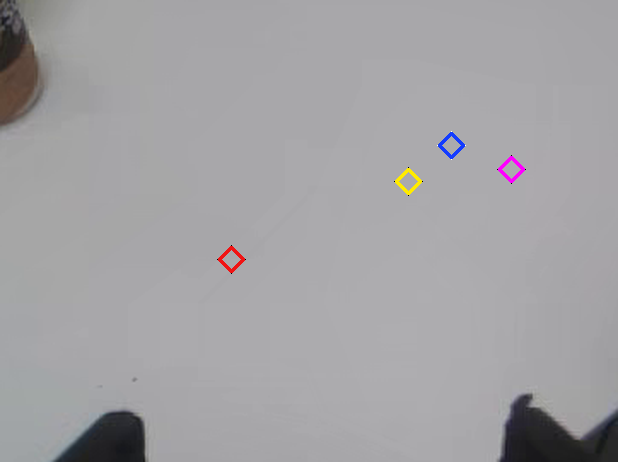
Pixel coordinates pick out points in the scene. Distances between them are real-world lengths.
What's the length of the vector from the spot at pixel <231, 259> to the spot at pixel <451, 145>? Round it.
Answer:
~14 cm.
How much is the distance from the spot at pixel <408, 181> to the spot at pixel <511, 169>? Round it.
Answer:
~6 cm.
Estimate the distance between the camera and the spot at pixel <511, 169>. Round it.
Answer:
~45 cm.
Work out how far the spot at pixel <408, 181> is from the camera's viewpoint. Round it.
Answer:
~44 cm.
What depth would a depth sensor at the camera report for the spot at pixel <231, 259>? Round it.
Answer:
~41 cm.
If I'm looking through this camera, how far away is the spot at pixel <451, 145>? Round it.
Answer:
~46 cm.
